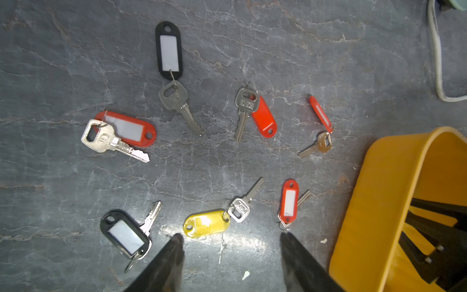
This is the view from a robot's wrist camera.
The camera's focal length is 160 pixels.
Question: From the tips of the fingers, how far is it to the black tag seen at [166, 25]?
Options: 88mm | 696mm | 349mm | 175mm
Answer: 175mm

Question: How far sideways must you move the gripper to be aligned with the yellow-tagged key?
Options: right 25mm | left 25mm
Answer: left 25mm

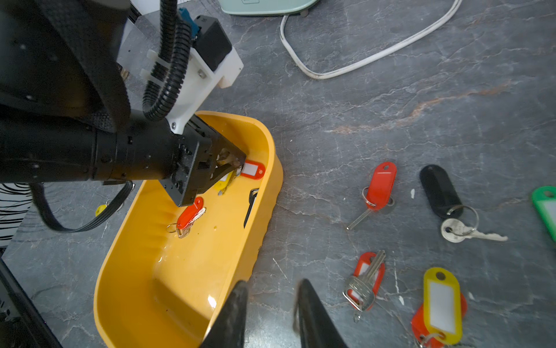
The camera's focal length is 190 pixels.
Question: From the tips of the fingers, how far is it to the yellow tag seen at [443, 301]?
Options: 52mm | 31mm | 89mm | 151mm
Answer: 151mm

